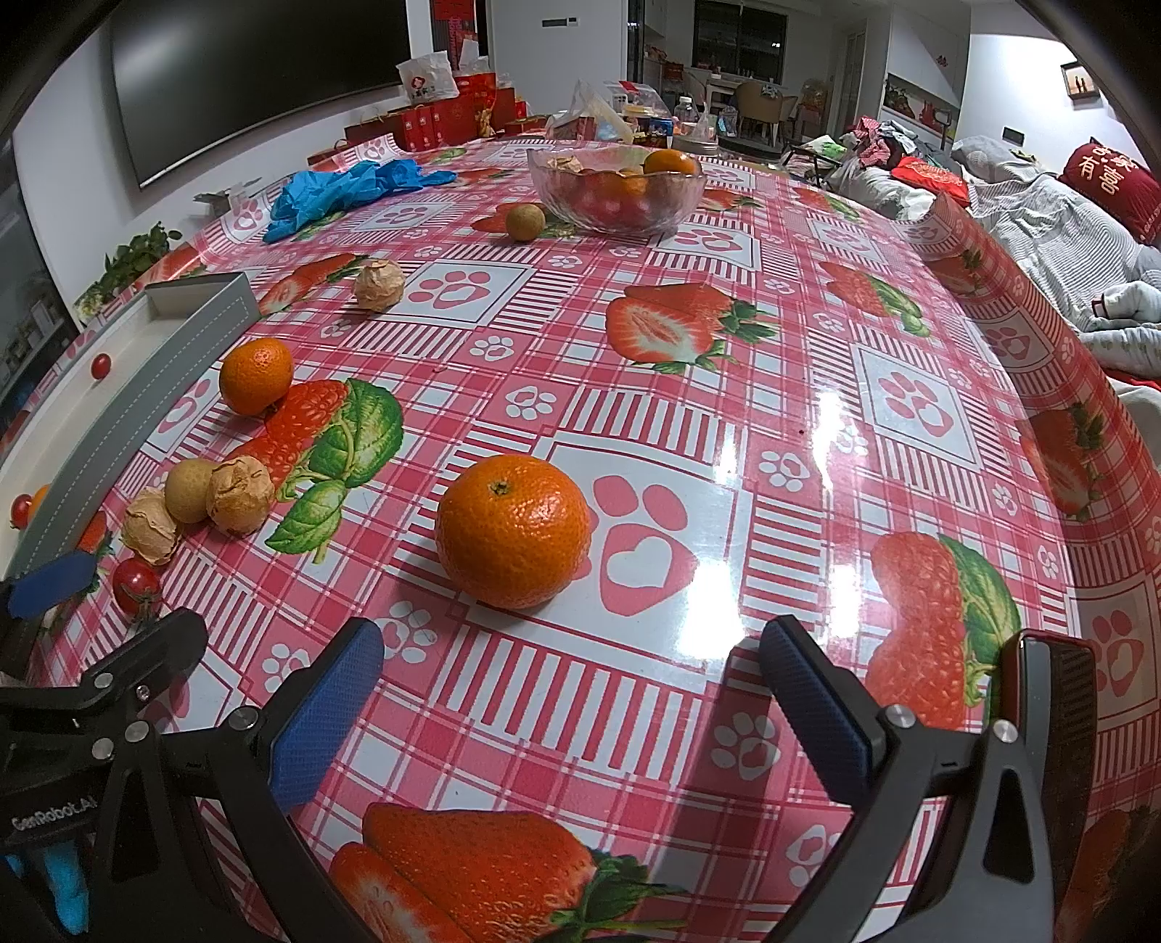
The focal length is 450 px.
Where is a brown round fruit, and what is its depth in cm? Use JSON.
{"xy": [526, 217], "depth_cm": 24.0}
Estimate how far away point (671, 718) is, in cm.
10.0
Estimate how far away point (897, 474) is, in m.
0.144
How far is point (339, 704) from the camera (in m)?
0.081
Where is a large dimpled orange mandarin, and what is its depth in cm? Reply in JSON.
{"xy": [514, 535], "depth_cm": 9.7}
